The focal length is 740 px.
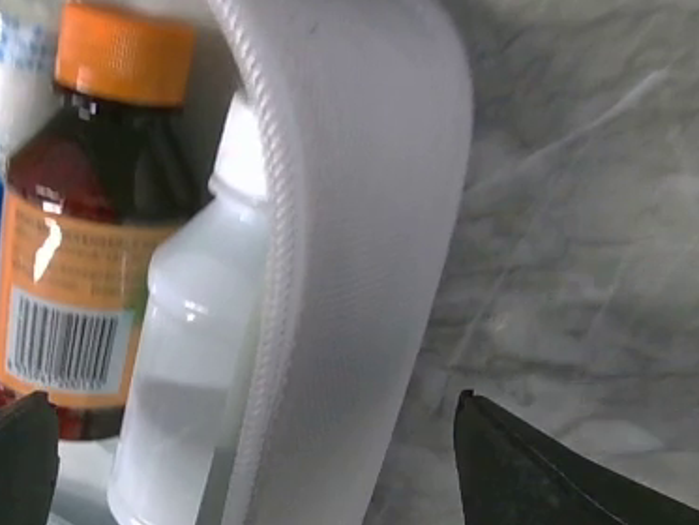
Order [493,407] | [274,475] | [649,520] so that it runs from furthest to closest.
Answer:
1. [493,407]
2. [274,475]
3. [649,520]

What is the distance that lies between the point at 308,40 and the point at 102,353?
0.100 meters

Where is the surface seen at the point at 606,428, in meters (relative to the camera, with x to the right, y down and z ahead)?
(0.056, 0.037, 0.166)

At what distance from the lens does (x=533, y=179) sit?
16.2 centimetres

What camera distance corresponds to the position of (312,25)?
9.9cm

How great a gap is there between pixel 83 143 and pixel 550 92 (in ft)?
0.321

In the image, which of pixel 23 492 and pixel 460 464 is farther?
pixel 460 464

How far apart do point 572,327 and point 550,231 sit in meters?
0.021

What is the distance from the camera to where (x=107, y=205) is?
154mm

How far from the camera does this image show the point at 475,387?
17.7cm

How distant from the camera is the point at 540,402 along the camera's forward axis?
0.560 ft

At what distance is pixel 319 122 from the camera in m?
0.095

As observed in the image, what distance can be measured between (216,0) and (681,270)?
0.359 feet

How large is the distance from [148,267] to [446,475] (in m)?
0.090

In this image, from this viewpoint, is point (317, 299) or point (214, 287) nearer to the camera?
point (317, 299)

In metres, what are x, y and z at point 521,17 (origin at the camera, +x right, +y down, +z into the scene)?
(0.034, -0.049, 0.156)

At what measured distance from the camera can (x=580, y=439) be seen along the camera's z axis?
0.169 metres

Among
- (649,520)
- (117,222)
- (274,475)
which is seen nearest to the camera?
(649,520)

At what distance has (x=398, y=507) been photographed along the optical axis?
0.192 m

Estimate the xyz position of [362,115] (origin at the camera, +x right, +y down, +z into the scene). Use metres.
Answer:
(0.002, -0.021, 0.106)

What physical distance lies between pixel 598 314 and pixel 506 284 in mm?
20

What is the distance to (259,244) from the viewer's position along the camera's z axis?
14.3 centimetres

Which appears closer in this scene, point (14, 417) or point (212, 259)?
point (14, 417)
